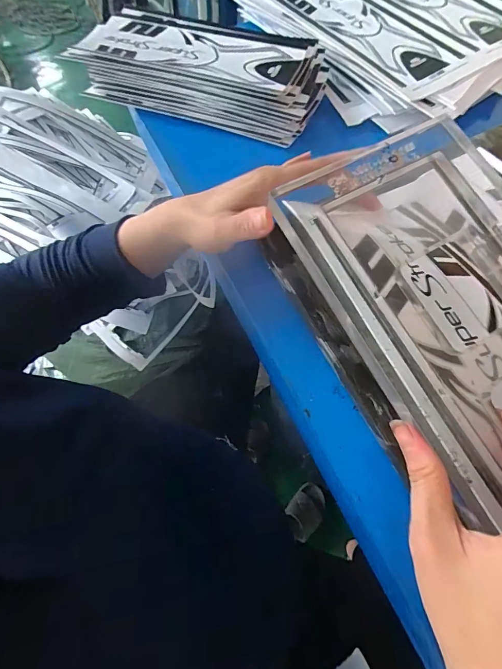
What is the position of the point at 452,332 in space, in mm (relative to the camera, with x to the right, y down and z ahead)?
(136, -2, 234)

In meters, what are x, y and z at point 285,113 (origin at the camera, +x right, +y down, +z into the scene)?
(0.039, -0.243, 0.373)

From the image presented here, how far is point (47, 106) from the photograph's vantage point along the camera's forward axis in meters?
0.704

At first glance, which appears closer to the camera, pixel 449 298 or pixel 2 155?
pixel 449 298

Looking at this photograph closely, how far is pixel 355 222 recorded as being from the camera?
0.248 metres

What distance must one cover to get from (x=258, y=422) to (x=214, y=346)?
52.3 centimetres

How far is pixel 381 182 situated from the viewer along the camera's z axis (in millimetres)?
232

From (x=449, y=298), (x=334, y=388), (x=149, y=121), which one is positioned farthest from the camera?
(x=149, y=121)

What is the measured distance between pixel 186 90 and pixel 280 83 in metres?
0.113

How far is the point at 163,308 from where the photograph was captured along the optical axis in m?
0.837

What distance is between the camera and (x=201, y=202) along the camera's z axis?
0.949 feet

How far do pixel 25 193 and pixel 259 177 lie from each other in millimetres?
564

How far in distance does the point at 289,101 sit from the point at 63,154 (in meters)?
0.505

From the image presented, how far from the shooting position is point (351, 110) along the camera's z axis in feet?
1.275

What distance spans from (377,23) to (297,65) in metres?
0.149

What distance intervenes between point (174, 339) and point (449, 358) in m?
0.724

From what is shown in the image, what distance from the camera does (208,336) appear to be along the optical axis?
2.937ft

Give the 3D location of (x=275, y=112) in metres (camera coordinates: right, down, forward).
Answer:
(0.027, -0.245, 0.375)

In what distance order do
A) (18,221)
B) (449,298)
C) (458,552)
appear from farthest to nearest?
(18,221), (449,298), (458,552)

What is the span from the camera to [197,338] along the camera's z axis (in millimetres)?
890

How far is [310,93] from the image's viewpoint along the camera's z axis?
38.1 centimetres

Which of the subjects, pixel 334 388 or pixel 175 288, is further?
pixel 175 288

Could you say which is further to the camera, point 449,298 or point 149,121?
point 149,121
